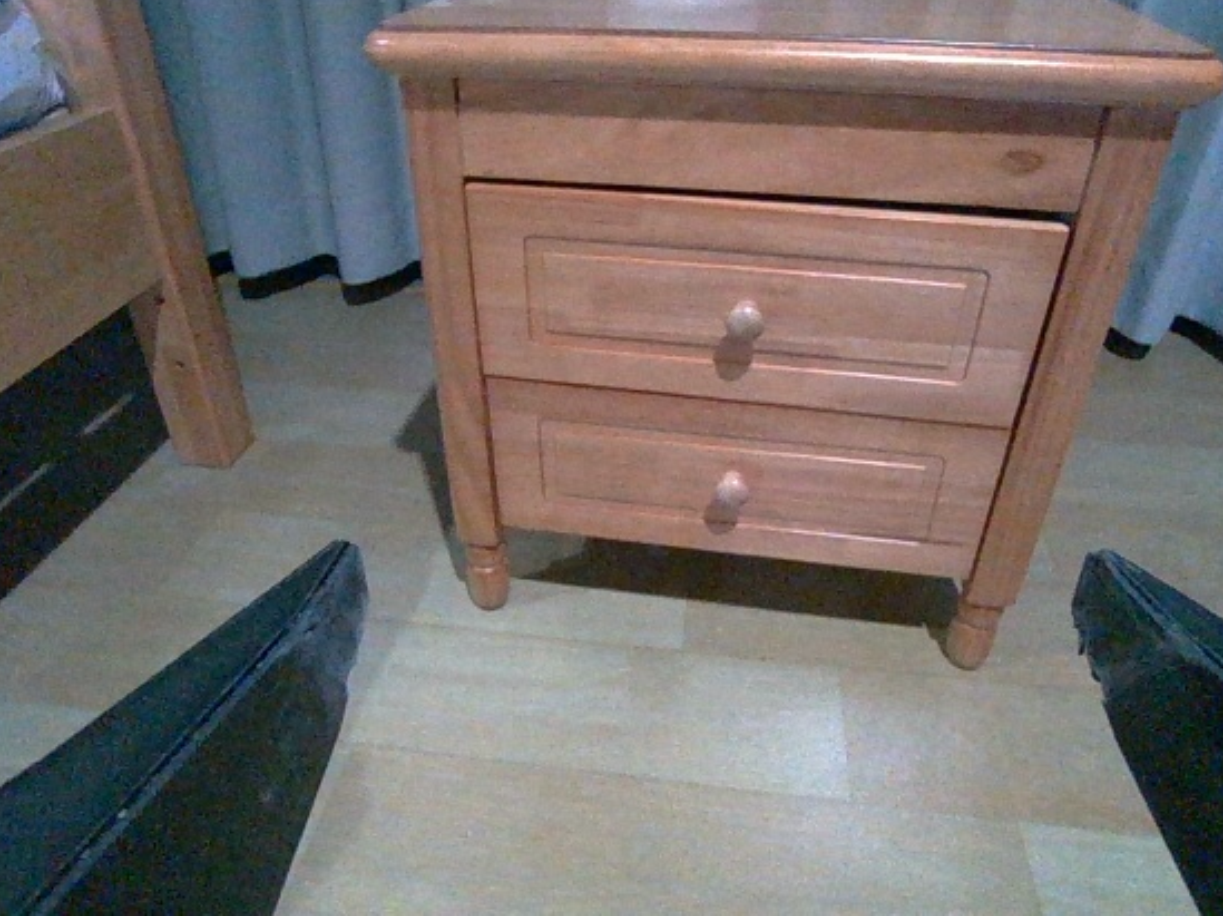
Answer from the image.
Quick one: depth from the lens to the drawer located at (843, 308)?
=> It's about 53.6 centimeters away.
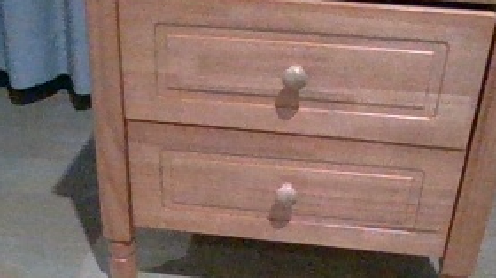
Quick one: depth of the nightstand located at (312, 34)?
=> It's about 68.8 centimeters away.
